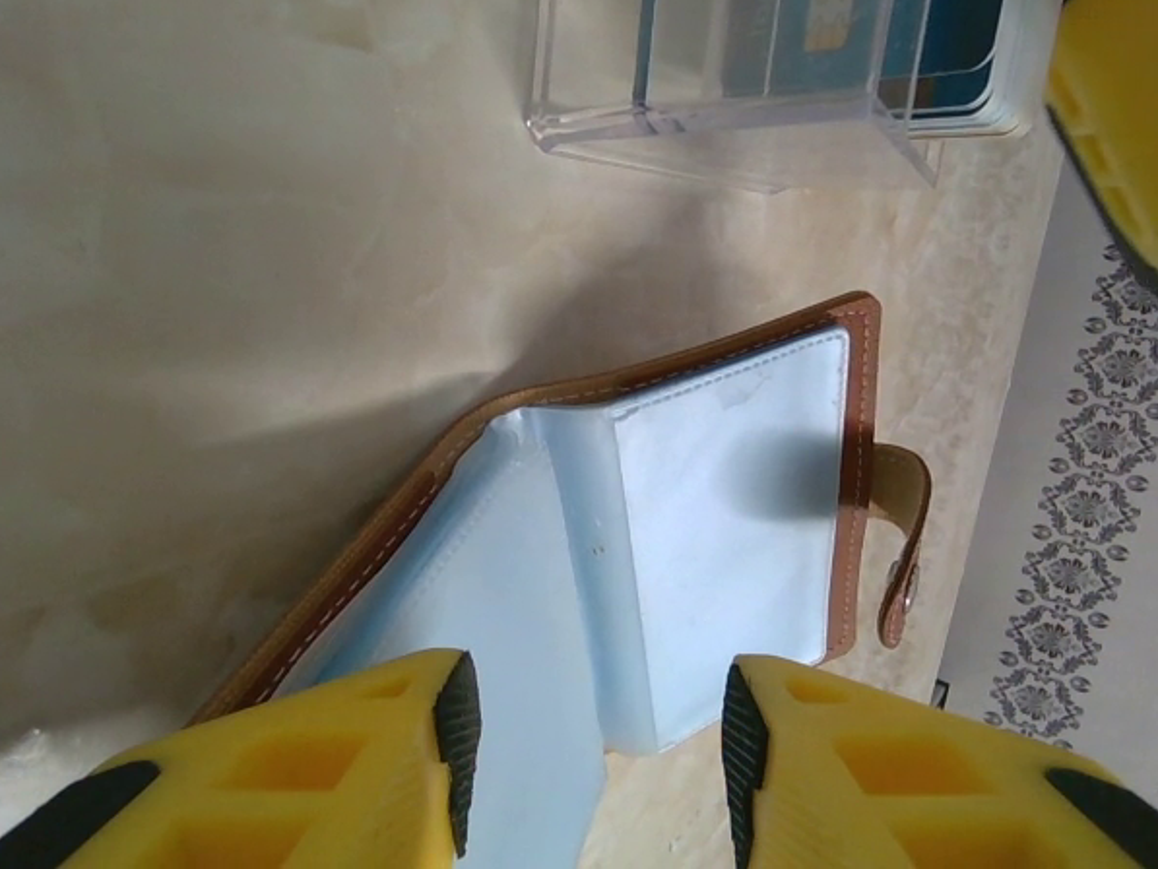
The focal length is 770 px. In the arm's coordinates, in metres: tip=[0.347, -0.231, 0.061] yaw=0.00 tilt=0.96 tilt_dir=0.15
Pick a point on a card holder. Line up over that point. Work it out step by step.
Card holder: pixel (610, 534)
Spot straight below the gripper: (445, 613)
Offset right in the picture: about 0.039 m
Offset up in the picture: about -0.004 m
Picture right, in the arm's axes = (cos(yaw), sin(yaw)) = (cos(0.00), sin(0.00)) = (1.000, 0.000)
Picture up, in the arm's axes = (-sin(yaw), cos(yaw)) = (0.000, 1.000)
Move = offset right * picture right + offset up * picture up = 0.039 * (1.000, 0.000) + (-0.004) * (0.000, 1.000) = (0.039, -0.004) m
New position = tip + move = (0.347, -0.231) + (0.039, -0.004) = (0.386, -0.235) m
Distance to move = sqrt(0.039^2 + (-0.004)^2) = 0.039 m
Lined up before the move (within 0.02 m)? 0.039 >= 0.02, so no
